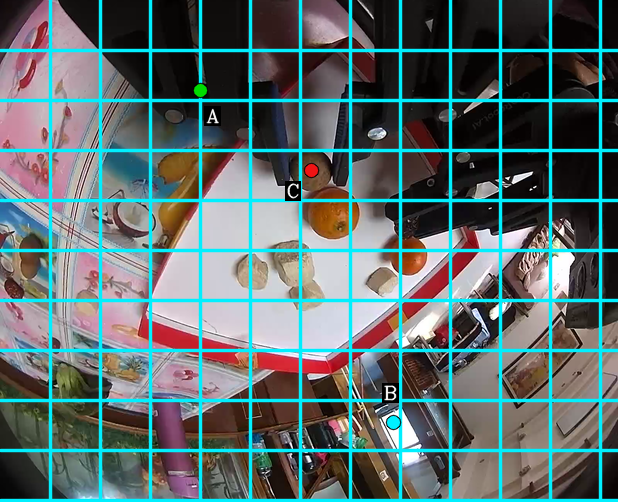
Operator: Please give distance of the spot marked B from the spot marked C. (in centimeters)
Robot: About 566.6cm
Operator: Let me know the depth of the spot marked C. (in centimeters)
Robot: About 11.2cm
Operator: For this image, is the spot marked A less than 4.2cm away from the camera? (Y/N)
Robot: N
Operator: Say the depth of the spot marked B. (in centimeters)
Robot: About 379.1cm
